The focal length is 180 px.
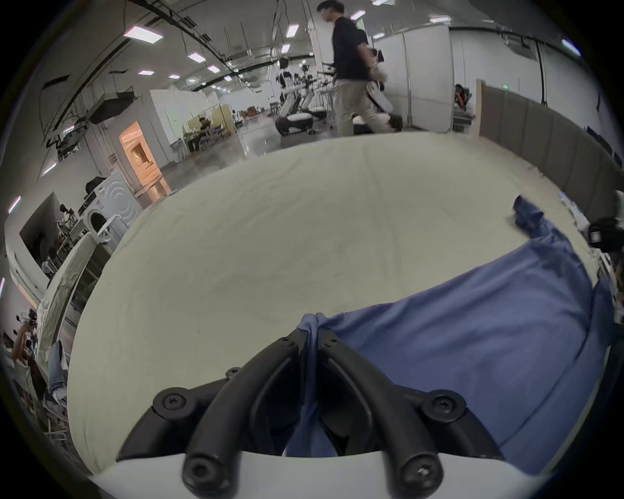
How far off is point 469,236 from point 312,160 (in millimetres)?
462

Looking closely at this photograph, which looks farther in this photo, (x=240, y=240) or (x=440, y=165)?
(x=440, y=165)

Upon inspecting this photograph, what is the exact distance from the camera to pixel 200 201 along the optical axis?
0.491 m

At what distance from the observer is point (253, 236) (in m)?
0.308

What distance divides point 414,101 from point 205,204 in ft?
11.445

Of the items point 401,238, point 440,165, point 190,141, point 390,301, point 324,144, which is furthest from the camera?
point 190,141

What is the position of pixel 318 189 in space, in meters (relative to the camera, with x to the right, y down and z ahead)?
(0.014, -0.128, 0.377)

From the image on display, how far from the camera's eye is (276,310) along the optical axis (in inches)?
8.06

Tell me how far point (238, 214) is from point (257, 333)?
0.895 feet

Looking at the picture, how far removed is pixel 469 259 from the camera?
0.196 meters

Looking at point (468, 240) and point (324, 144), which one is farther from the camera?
point (324, 144)

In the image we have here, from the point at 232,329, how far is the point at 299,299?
0.299 feet

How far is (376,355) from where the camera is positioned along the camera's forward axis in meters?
0.134

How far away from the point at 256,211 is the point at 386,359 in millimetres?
341

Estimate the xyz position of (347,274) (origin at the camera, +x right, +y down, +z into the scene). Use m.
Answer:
(0.043, 0.029, 0.222)

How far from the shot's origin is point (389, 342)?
0.139 metres

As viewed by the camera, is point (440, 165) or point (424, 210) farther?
point (440, 165)

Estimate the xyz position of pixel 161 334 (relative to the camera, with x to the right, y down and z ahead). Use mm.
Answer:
(-227, 127, 198)

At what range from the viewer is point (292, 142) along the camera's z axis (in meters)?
2.720

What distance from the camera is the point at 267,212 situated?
1.155 ft

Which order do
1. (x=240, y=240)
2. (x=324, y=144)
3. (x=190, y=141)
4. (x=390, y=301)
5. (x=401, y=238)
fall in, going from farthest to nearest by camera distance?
(x=190, y=141), (x=324, y=144), (x=240, y=240), (x=401, y=238), (x=390, y=301)

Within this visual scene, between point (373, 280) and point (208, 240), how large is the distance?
0.311 m

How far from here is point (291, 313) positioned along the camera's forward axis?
200 mm
